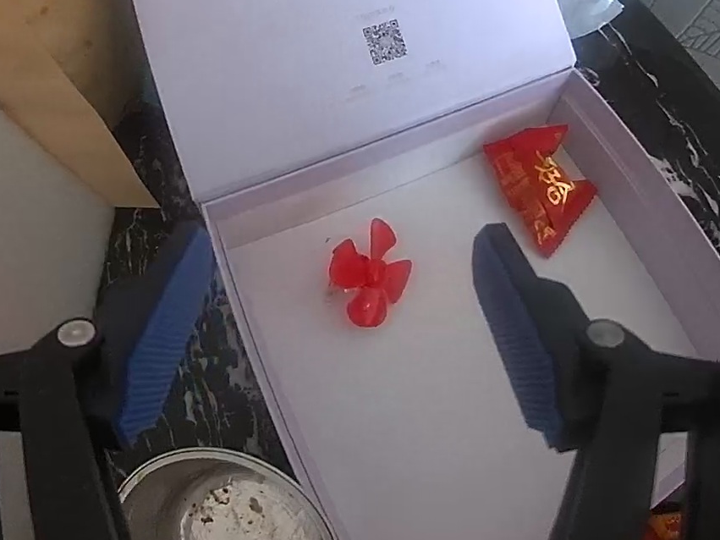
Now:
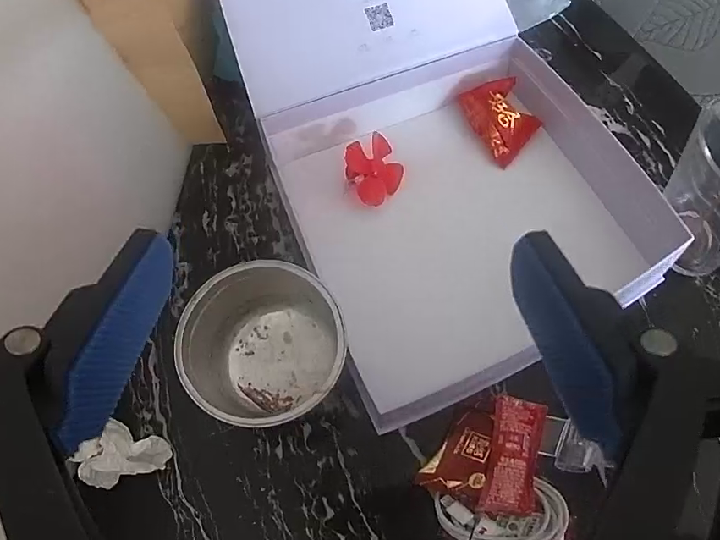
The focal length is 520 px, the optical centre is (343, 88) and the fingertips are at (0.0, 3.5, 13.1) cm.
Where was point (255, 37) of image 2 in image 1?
[191, 74]
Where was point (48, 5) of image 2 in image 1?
out of view
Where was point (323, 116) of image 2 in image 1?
[298, 191]
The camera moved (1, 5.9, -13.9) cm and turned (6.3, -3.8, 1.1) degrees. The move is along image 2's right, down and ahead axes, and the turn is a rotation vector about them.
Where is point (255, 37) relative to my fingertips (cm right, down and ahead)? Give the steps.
Same point in image 1: (191, 74)
Lens distortion: small
With the camera's turn undone = (191, 74) rotated by (-6.3, 3.8, -1.1) degrees = (228, 134)
Disparity in y = 134 - 37 = 97 px
Pixels from centre = 134 - 88 = 46 px
Depth = (focal length * move down - pixels from centre * move ahead) / disparity = (520 * 5.9 - 46 * (-13.9)) / 97 = (3068 - (-639.4)) / 97 = 3707.4 / 97 = 38.2 cm
Right of the camera = (x - centre x) * depth / focal length = (255 - 343) * 38.2 / 520 = -6.5 cm
Down from the camera = (y - centre y) * depth / focal length = (37 - 88) * 38.2 / 520 = -3.7 cm
Offset = (right, down, depth) - fingertips = (-6.5, -3.7, 38.2) - (0.0, 3.5, 13.1) = (-6.5, -7.2, 25.1) cm
Between the fingers? no
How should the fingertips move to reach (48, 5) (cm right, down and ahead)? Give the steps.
Same point in image 1: out of view, so can't triangulate
Depth by eye ≈ 29.2 cm
Right of the camera ≈ -18.9 cm
Down from the camera ≈ -5.3 cm
Offset = (right, down, depth) - fingertips = (-18.9, -5.3, 29.2) - (0.0, 3.5, 13.1) = (-18.9, -8.8, 16.1) cm
Between the fingers? no
